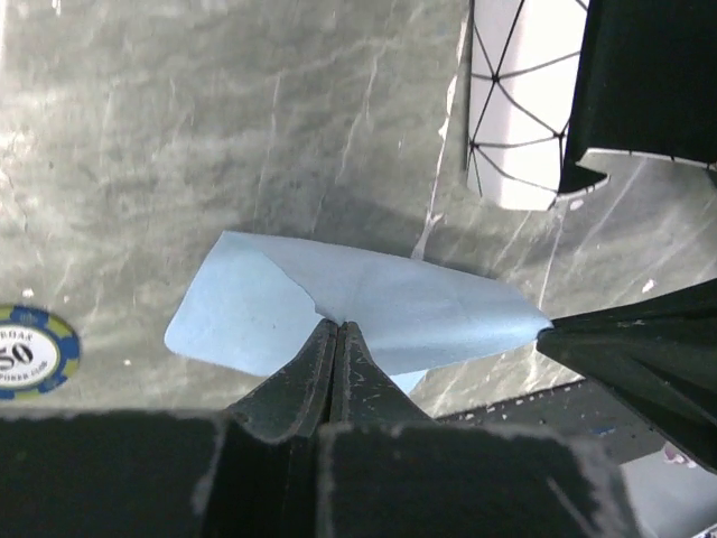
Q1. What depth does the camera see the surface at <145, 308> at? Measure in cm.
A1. Around 17.8 centimetres

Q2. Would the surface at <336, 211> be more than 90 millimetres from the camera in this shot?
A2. Yes

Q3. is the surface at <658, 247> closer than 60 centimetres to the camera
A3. Yes

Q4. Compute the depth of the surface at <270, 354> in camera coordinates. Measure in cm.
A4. Around 20.3 centimetres

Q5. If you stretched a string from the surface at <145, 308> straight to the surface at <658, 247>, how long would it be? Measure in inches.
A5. Around 11.0 inches

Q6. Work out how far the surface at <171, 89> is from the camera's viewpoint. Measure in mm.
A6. Around 145 millimetres

